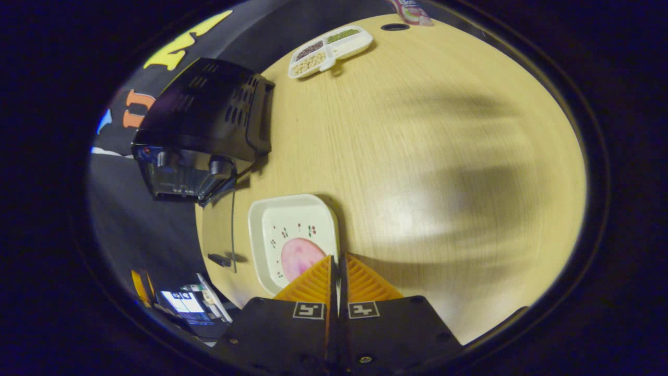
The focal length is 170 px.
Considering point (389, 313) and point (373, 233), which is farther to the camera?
point (373, 233)

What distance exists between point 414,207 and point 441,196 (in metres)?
0.023

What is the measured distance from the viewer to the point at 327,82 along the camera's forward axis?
0.169 meters

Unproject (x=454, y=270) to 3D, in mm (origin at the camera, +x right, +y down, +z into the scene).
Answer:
(90, 67, 88)

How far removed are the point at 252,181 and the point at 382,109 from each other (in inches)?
8.45

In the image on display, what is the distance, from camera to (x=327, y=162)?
159 mm

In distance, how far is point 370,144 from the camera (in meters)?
0.134

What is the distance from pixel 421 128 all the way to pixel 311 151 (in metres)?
0.112

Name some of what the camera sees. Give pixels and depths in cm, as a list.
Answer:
- oven (203,125): 13.0 cm
- table (417,156): 11.2 cm
- white square plate (285,224): 18.2 cm

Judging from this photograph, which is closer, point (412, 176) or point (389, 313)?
point (389, 313)

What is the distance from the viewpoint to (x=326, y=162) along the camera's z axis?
0.524 feet

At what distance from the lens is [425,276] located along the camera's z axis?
0.100 meters

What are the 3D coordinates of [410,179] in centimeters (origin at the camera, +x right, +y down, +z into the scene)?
(5.6, -1.0, 11.5)

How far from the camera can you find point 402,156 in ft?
0.390

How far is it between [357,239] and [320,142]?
0.113m

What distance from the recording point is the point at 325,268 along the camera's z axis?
120mm

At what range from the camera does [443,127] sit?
9.9 cm

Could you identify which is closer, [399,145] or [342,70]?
[399,145]
